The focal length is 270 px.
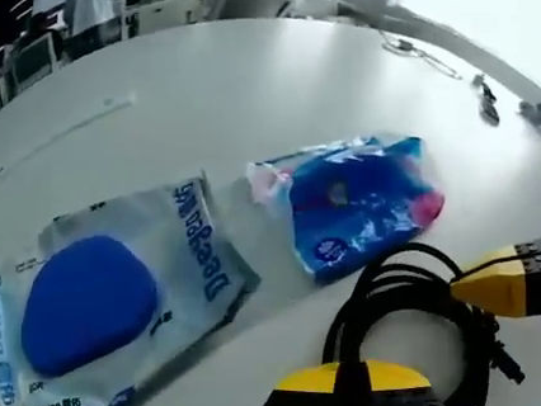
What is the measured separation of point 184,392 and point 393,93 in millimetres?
449

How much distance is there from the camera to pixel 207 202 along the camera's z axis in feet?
0.523

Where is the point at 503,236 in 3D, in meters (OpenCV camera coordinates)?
(0.216, 0.023, 0.182)

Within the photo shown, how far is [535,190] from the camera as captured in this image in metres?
0.253

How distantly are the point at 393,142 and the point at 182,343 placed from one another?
0.649 feet

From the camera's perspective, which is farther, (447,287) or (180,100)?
(180,100)

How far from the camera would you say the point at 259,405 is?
10.1cm

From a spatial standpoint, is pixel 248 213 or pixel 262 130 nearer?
pixel 248 213

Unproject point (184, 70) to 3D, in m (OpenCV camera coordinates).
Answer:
(-0.148, -0.211, 0.379)

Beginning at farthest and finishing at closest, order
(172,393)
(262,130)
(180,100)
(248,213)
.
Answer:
(180,100) → (262,130) → (248,213) → (172,393)

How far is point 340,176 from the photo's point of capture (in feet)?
0.566

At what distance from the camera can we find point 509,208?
0.213 meters

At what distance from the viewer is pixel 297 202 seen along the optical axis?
153 millimetres

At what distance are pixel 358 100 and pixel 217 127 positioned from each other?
19.1cm

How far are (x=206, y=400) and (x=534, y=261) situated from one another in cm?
18.2

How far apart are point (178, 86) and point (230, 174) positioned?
21.0cm

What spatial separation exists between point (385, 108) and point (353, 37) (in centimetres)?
55.1

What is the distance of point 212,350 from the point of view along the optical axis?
0.120 metres

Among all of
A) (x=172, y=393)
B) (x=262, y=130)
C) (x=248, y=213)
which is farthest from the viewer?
(x=262, y=130)

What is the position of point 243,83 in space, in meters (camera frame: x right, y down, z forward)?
(-0.045, -0.161, 0.339)

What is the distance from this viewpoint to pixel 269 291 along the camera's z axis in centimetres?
14.4

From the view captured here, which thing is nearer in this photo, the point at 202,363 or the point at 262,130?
the point at 202,363

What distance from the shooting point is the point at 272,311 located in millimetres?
136
